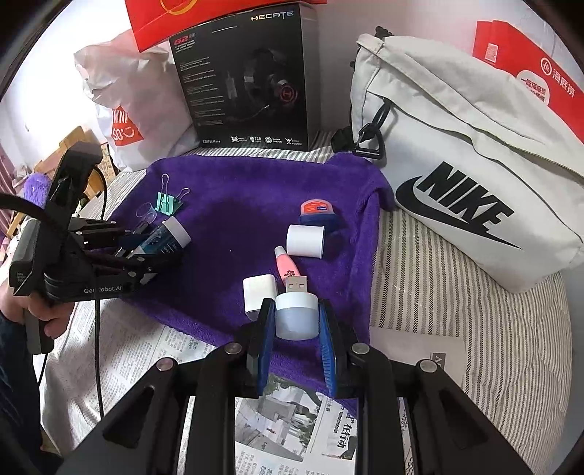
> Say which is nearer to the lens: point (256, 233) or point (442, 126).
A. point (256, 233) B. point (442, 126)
B.
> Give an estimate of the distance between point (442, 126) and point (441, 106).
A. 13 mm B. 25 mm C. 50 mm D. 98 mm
B.
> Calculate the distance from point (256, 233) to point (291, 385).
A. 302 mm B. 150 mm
B.
